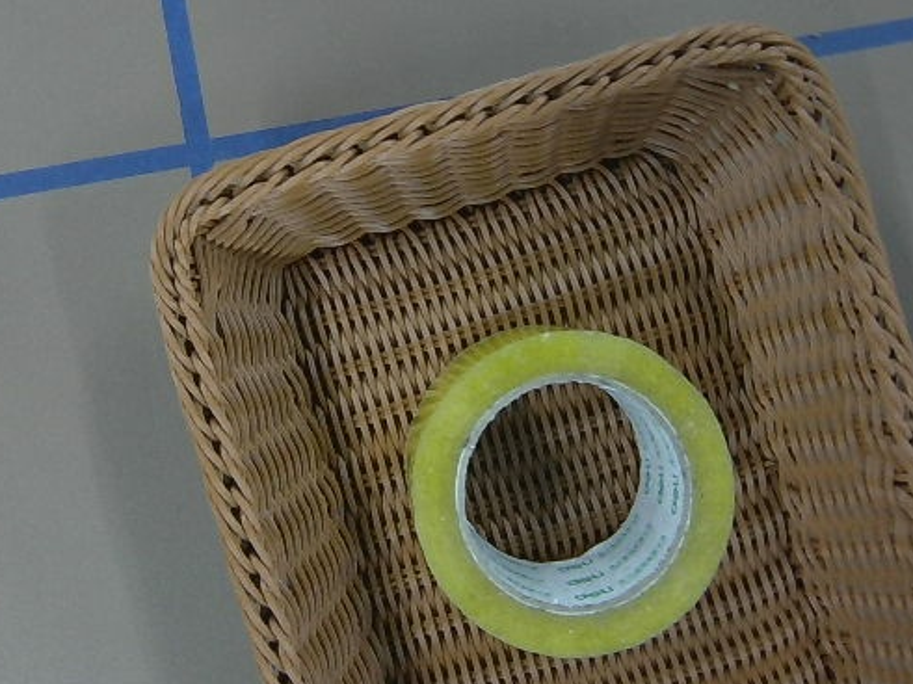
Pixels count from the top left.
<question>What gripper opening do I need for the tape? I need it in cm. Number only.</question>
<answer>11.3</answer>
<question>Length of the straight line joining the tape at [437, 497] and the basket at [354, 170]? I need it in cm. Number only.</question>
<answer>11.7</answer>
<question>Please report the distance between the lens and the basket. I need it in cm. Number only.</question>
<answer>30.1</answer>
<question>Say the depth of the tape. I need it in cm. Number only.</question>
<answer>29.7</answer>
